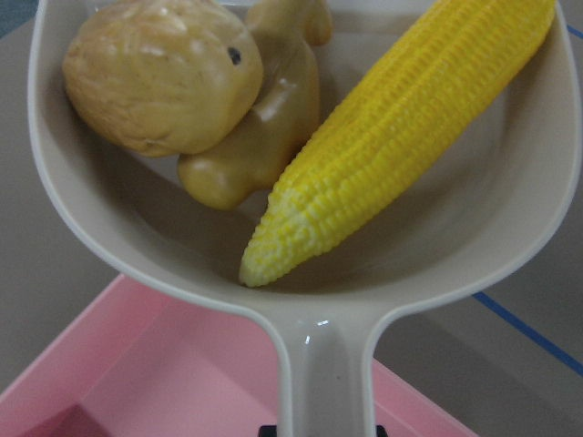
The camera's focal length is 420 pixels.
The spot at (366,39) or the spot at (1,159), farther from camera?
the spot at (1,159)
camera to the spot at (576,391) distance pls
approximately 15 inches
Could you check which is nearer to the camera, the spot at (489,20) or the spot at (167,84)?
the spot at (167,84)
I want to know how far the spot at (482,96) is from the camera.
approximately 7 inches
